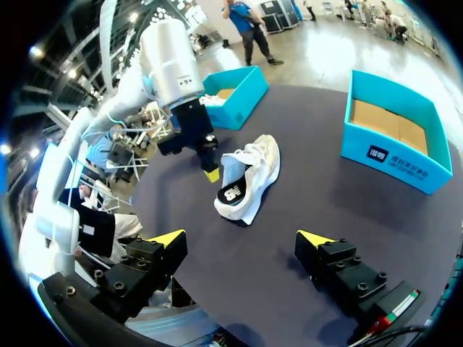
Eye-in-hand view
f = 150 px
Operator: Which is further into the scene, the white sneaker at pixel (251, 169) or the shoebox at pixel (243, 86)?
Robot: The shoebox is the farther one.
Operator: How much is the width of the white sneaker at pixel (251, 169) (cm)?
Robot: My estimate is 14.8 centimetres.
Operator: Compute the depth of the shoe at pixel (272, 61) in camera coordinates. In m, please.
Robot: 2.222 metres, roughly.
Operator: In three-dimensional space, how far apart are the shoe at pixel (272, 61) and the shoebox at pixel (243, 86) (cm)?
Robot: It's about 254.2 centimetres.
